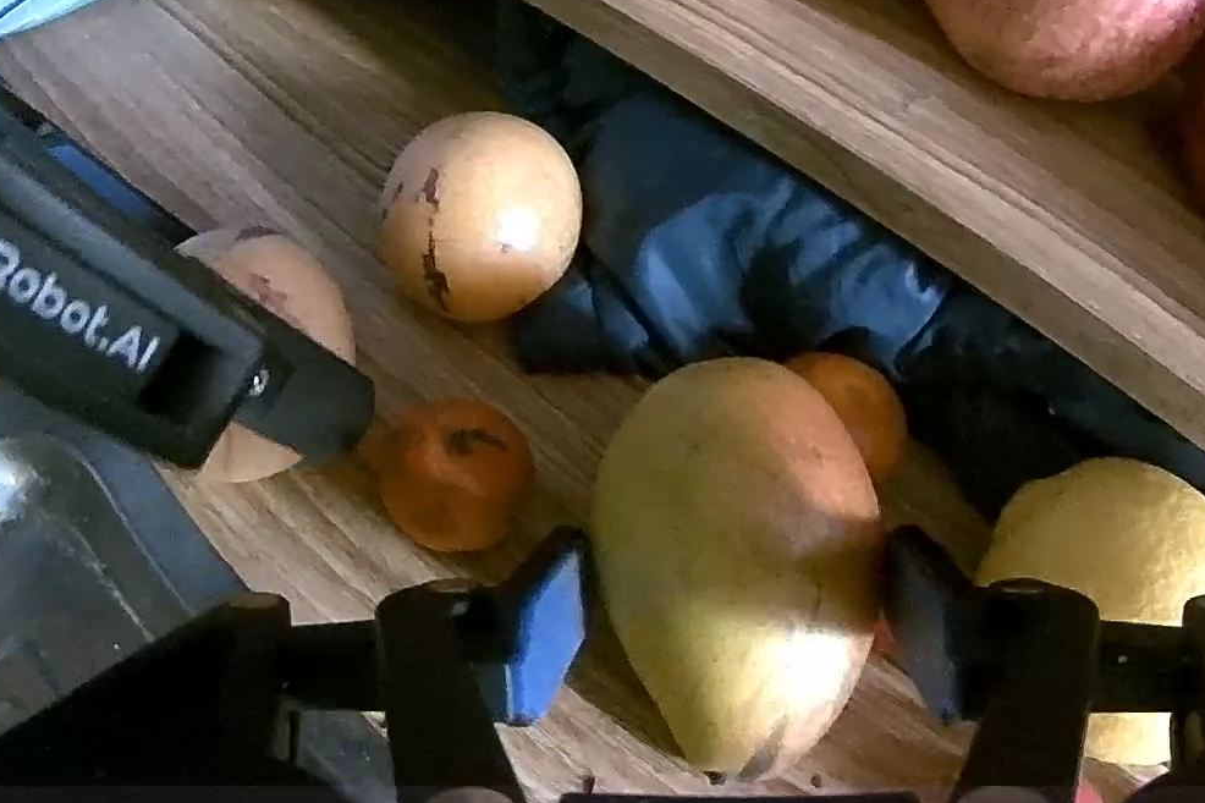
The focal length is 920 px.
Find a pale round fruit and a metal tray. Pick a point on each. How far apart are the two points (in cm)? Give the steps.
Pale round fruit: at (479, 199), depth ≈ 18.0 cm
Metal tray: at (17, 553), depth ≈ 13.9 cm
Offset in the image plane ≈ 11.8 cm
Depth offset = 18.0 − 13.9 = 4.1 cm
Distance = √(offset in the image plane² + depth offset²) = √(11.8² + 4.1²) = 12.5 cm
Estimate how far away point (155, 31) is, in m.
0.24
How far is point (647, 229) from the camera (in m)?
0.19
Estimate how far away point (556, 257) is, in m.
0.19
